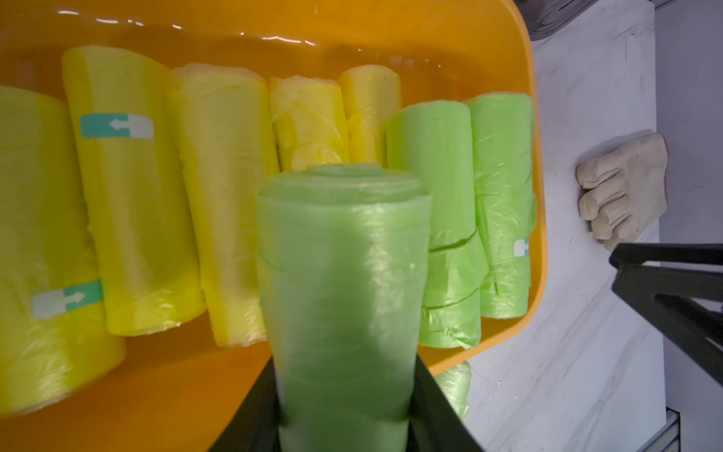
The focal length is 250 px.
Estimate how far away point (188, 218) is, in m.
0.133
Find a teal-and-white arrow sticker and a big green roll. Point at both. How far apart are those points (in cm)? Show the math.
Teal-and-white arrow sticker: pixel (99, 124), depth ≈ 11.4 cm
Big green roll: pixel (430, 129), depth ≈ 13.2 cm
Offset across the image ≈ 15.5 cm
Depth offset = 13.2 − 11.4 = 1.8 cm
Total distance = √(offset across the image² + depth offset²) = √(15.5² + 1.8²) = 15.6 cm
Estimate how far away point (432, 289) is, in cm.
13.5
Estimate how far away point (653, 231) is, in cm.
43.6
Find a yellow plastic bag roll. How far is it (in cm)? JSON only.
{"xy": [116, 82], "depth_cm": 11.5}
